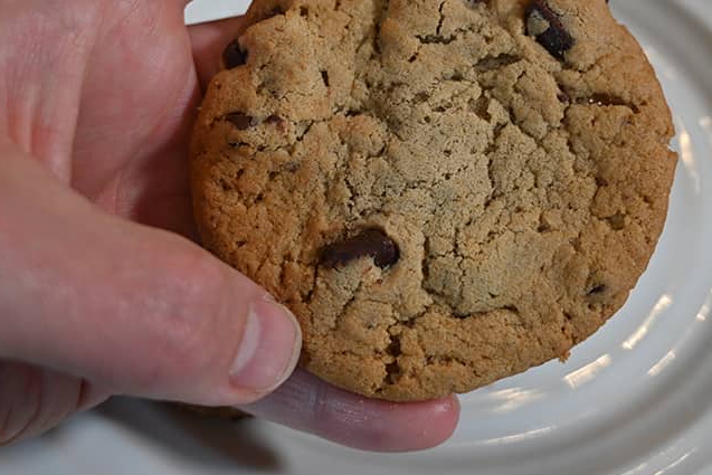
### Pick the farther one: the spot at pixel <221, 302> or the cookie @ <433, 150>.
The cookie @ <433, 150>

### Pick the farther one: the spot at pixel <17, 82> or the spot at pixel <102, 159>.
The spot at pixel <102, 159>

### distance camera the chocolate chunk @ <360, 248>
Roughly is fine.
Approximately 19 cm

